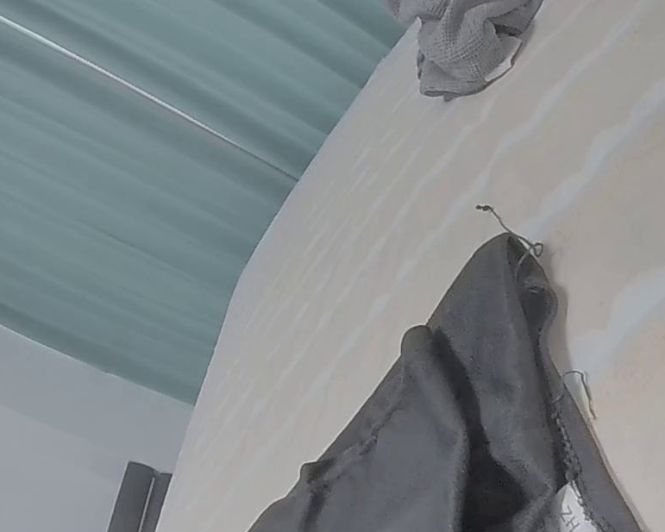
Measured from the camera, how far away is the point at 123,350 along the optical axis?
242.1 centimetres

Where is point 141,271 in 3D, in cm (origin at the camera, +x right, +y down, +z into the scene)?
(-88.9, 0.3, 211.5)

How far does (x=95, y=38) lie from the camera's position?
1.526 metres

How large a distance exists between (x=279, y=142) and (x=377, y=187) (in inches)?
52.32

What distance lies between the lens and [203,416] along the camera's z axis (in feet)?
2.868

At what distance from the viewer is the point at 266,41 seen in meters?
1.509

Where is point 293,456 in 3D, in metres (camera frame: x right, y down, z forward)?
(-0.033, 0.138, 0.318)

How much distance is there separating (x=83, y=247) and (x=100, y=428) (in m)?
0.973

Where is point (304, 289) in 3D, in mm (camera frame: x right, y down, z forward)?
(-33, 27, 539)

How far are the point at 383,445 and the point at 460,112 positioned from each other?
0.279 m

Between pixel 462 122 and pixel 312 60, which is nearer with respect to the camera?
pixel 462 122

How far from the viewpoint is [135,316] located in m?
2.282

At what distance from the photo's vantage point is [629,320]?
11.4 cm

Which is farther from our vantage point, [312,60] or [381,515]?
[312,60]

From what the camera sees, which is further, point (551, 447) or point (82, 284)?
point (82, 284)

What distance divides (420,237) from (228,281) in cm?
190.5

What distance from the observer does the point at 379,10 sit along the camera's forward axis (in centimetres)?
140.9

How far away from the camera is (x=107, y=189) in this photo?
188.1 cm

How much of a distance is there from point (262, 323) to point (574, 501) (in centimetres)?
62.3

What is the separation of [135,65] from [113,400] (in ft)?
5.749

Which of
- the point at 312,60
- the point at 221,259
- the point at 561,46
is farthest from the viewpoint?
the point at 221,259

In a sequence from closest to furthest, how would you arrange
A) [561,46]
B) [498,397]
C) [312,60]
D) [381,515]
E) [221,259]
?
[498,397], [381,515], [561,46], [312,60], [221,259]

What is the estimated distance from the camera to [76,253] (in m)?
2.071
